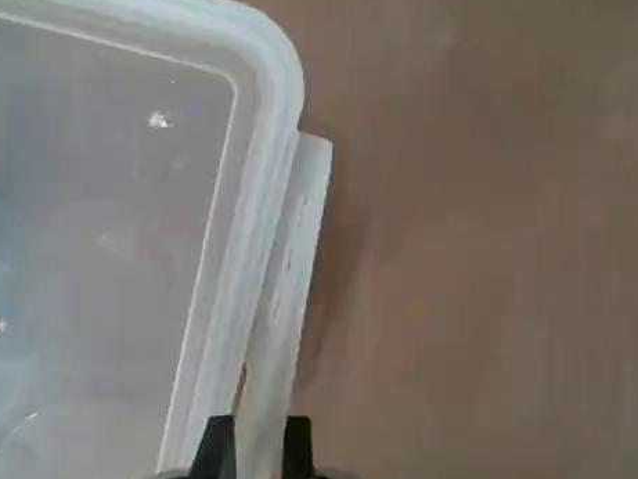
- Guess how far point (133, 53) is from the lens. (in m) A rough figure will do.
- 0.20 m
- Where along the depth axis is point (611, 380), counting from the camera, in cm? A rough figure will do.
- 27 cm
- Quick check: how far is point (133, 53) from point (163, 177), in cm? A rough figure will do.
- 5 cm
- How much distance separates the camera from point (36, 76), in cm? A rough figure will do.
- 19 cm
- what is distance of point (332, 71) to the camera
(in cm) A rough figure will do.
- 23 cm
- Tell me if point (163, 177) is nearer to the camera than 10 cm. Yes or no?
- no
